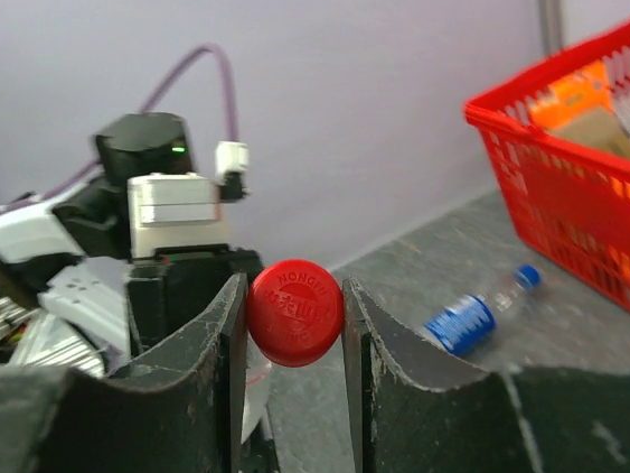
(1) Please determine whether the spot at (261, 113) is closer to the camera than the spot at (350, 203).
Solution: yes
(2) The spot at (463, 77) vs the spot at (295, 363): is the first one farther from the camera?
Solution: yes
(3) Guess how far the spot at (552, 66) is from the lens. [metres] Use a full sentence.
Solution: Measured from the camera, the spot at (552, 66) is 0.611 m away.
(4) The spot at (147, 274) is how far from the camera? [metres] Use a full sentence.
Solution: The distance from the camera to the spot at (147, 274) is 0.256 m.
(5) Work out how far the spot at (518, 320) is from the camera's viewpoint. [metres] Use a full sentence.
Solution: The spot at (518, 320) has a depth from the camera of 0.583 m.
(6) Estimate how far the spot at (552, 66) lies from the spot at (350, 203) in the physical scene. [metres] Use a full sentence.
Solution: The real-world distance between the spot at (350, 203) and the spot at (552, 66) is approximately 0.397 m.
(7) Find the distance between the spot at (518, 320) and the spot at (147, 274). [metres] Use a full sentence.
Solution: The distance of the spot at (518, 320) from the spot at (147, 274) is about 0.499 m.
